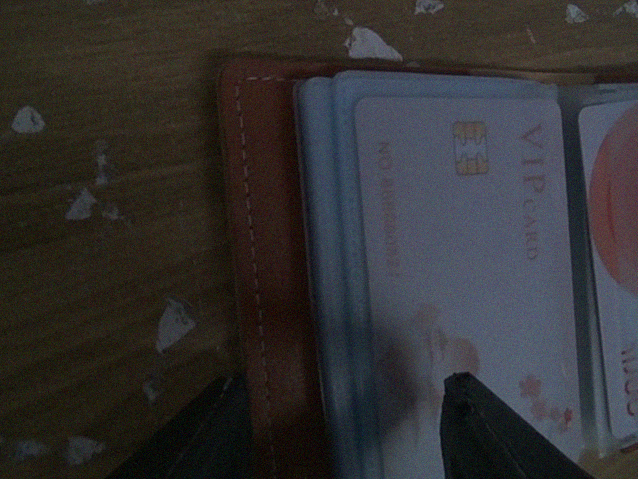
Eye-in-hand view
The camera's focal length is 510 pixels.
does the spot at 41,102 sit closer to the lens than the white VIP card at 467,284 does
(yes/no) yes
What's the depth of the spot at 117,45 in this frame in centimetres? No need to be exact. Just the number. 9
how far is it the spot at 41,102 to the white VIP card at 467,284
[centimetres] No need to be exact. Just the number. 9
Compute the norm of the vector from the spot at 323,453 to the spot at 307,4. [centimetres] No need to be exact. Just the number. 9
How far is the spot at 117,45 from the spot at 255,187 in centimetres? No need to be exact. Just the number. 3
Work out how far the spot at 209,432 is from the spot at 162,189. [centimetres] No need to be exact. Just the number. 4
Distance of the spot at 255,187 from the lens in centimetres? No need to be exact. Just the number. 9
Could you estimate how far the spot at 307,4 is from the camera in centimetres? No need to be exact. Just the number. 10
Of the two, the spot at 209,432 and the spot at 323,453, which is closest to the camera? spot at 209,432
